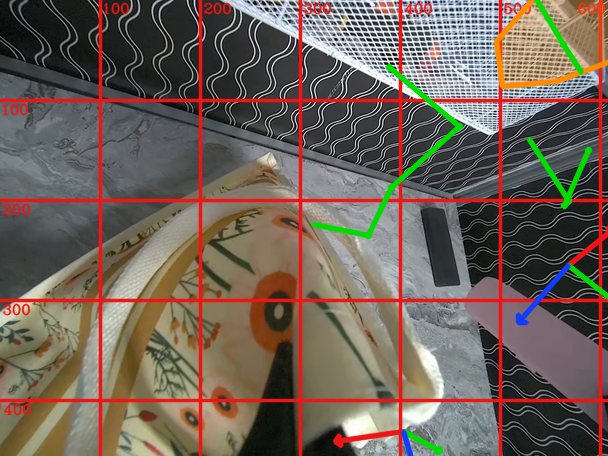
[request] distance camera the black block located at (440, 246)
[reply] 69.3 cm
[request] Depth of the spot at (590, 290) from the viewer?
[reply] 56.9 cm
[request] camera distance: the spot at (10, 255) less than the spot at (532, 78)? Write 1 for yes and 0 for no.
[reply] 0
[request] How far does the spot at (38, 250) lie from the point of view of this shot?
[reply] 32.6 cm
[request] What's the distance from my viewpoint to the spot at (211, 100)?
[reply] 46.2 cm
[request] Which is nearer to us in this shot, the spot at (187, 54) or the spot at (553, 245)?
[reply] The spot at (187, 54)
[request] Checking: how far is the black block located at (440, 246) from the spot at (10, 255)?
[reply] 82.2 cm
